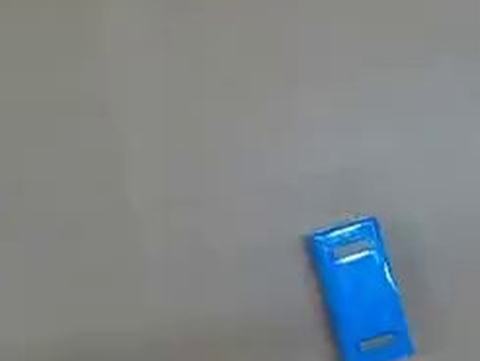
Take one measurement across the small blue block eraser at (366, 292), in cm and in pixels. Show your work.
Actual size ≈ 5.2 cm
Opposite edges: (327, 304), (394, 285)
Size in the image = √((394 − 327)² + (304 − 285)²) = 70 px
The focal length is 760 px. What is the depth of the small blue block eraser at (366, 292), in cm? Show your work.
Depth = focal length × actual size / size in the image = 760 × 5.2 / 70 = 56.5 cm
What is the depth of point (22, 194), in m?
0.59
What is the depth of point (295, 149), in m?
0.59
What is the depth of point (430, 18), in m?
0.58
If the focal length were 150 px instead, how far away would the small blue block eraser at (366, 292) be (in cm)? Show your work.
Depth = focal length × actual size / size in the image = 150 × 5.2 / 70 = 11.1 cm
